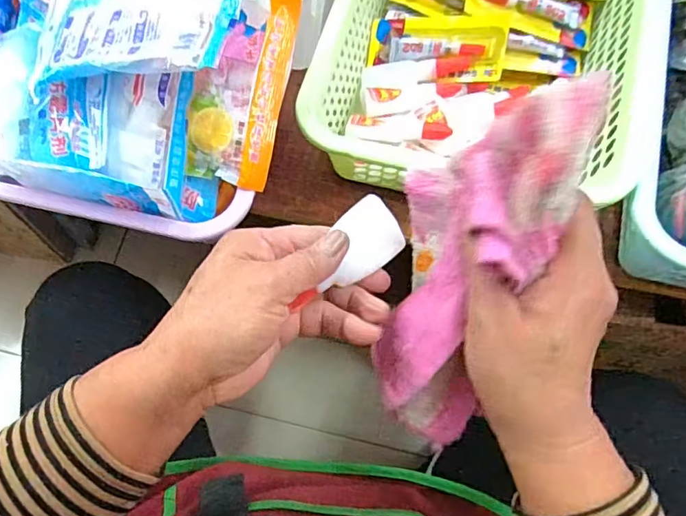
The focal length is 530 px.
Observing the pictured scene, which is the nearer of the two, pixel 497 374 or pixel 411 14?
pixel 497 374

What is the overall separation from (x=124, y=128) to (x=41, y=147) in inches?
2.75

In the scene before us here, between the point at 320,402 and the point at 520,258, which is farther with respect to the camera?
the point at 320,402

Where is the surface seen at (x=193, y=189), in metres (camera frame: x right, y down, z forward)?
(-0.120, -0.053, 0.414)

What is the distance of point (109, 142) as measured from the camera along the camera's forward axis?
0.380m

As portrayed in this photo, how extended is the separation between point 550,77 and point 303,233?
34.3 centimetres

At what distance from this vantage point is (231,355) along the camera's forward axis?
0.249m

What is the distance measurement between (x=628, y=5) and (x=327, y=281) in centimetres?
38.7

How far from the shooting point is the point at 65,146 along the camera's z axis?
0.383m

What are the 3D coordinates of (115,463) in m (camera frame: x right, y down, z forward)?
(-0.115, 0.103, 0.243)

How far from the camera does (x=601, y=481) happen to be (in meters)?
0.270

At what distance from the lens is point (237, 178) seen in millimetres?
397

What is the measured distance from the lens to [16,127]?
399 mm

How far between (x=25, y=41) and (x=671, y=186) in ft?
1.647

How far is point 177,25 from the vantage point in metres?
0.360

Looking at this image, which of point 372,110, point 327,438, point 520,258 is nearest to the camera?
point 520,258

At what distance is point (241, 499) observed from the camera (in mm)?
330

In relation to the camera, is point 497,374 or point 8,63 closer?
point 497,374

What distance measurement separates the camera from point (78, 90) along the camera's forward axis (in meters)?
0.382

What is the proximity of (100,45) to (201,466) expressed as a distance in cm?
32.1

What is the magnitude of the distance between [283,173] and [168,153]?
0.462 feet

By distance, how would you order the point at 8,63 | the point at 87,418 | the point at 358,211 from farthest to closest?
1. the point at 8,63
2. the point at 358,211
3. the point at 87,418

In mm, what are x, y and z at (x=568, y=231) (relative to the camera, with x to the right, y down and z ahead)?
(110, -11, 283)
